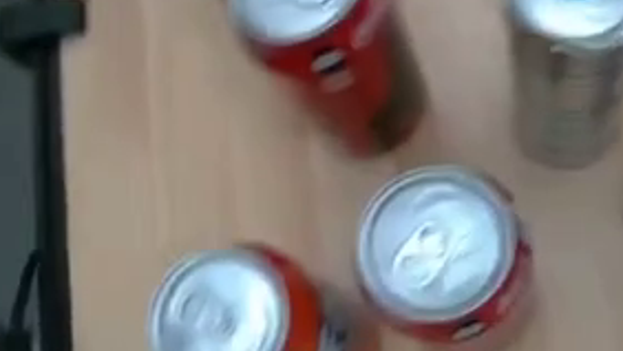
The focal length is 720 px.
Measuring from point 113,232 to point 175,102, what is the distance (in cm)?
8.3

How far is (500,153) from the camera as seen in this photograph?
36.8 cm

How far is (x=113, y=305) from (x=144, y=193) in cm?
6.6

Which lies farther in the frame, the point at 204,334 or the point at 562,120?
the point at 562,120

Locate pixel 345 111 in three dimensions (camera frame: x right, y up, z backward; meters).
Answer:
(0.016, 0.028, -0.328)

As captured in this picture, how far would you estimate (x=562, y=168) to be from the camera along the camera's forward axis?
35.4 cm

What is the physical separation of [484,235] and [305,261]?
0.161m

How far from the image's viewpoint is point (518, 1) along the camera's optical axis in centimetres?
24.4

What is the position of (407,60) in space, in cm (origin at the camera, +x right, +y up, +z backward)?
(4.6, 5.3, -33.9)

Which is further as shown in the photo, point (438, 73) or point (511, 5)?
point (438, 73)

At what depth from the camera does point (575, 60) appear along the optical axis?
0.242m

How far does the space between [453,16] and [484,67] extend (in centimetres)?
3.6

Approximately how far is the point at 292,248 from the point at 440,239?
0.158 metres

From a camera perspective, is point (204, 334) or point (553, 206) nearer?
point (204, 334)

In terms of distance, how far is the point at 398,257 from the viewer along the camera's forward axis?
242mm

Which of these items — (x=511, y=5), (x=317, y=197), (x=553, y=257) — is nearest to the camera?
(x=511, y=5)

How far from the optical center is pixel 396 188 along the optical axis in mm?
251

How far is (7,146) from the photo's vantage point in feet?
5.101

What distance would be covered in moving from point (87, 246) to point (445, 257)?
257 mm

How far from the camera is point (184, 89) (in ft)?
1.440

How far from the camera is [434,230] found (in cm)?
24.1

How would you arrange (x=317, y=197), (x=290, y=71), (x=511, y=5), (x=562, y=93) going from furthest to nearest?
(x=317, y=197) > (x=290, y=71) > (x=562, y=93) > (x=511, y=5)

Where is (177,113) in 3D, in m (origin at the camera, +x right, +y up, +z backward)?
(-0.075, 0.034, -0.435)
